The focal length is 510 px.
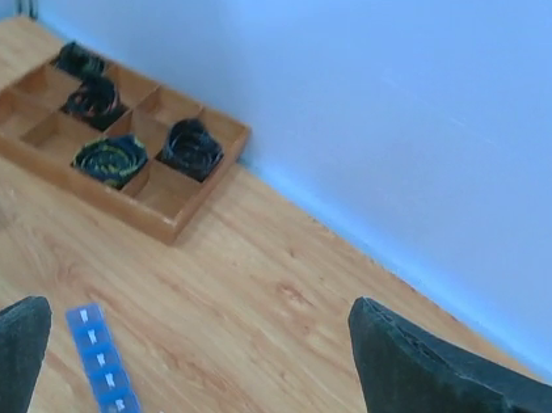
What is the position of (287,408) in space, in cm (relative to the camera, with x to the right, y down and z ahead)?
(1.4, 23.6, 58.6)

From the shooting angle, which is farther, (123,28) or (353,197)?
(123,28)

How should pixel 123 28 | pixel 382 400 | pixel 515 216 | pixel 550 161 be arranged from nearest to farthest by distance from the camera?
pixel 382 400 → pixel 550 161 → pixel 515 216 → pixel 123 28

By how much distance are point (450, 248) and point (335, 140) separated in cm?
22.8

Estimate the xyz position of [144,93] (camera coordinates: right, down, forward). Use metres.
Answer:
(-0.225, -0.193, 0.869)

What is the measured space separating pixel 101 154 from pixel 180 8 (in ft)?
0.89

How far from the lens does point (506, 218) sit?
0.70 metres

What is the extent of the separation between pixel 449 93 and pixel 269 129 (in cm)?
28.0

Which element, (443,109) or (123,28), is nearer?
(443,109)

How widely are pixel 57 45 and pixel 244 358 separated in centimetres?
68.2

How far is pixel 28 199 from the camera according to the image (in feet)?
2.21

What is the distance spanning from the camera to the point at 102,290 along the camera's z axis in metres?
0.61

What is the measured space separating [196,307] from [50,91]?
1.473 feet

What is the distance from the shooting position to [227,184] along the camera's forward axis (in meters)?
0.81

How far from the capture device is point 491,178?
68.2 centimetres

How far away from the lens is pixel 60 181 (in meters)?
0.69

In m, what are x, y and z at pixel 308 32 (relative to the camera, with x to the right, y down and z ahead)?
(0.043, -0.235, 0.716)

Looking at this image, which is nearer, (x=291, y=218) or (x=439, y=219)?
(x=439, y=219)

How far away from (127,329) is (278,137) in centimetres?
39.4

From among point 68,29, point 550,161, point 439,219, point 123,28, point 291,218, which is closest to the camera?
point 550,161

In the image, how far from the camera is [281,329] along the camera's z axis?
2.156 ft

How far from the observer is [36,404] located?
0.50 metres

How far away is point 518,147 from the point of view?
646 mm
